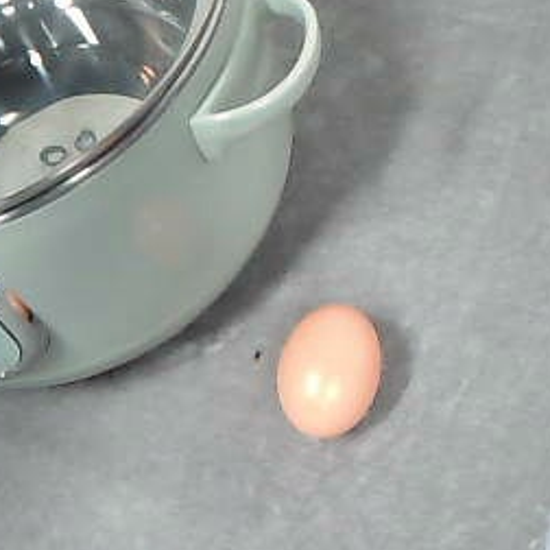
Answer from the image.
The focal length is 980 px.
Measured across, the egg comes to 42 millimetres.
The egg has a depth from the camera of 399 millimetres.
